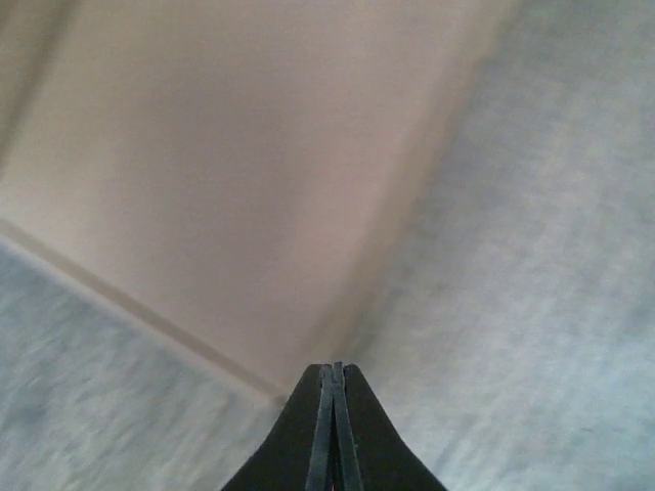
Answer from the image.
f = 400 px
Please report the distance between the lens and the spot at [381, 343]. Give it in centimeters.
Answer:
roughly 14.0cm
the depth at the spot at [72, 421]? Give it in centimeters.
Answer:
roughly 16.6cm
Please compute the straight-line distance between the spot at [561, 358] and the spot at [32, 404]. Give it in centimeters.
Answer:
roughly 21.1cm
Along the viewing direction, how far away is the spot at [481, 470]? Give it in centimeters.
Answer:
roughly 12.9cm
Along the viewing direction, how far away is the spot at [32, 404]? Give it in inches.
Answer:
roughly 6.8in
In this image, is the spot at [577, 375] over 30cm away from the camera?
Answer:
no
